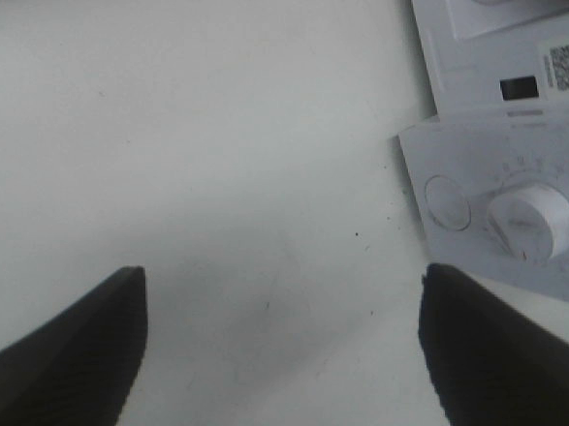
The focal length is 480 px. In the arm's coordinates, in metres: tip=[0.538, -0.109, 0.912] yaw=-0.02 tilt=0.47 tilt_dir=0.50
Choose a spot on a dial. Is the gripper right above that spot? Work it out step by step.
Dial: at (532, 223)
Where the gripper would land: (160, 193)
Offset right in the picture ~ 0.144 m
Offset up in the picture ~ -0.003 m
Picture right, in the arm's axes = (cos(yaw), sin(yaw)) = (cos(-0.02), sin(-0.02)) = (1.000, -0.020)
Picture up, in the arm's axes = (-sin(yaw), cos(yaw)) = (0.020, 1.000)
Move = offset right * picture right + offset up * picture up = 0.144 * (1.000, -0.020) + (-0.003) * (0.020, 1.000) = (0.144, -0.006) m
New position = tip + move = (0.538, -0.109) + (0.144, -0.006) = (0.682, -0.115) m
Distance to move = sqrt(0.144**2 + (-0.006)**2) = 0.144 m
Lined up (within 0.02 m)? 0.144 >= 0.02, so no
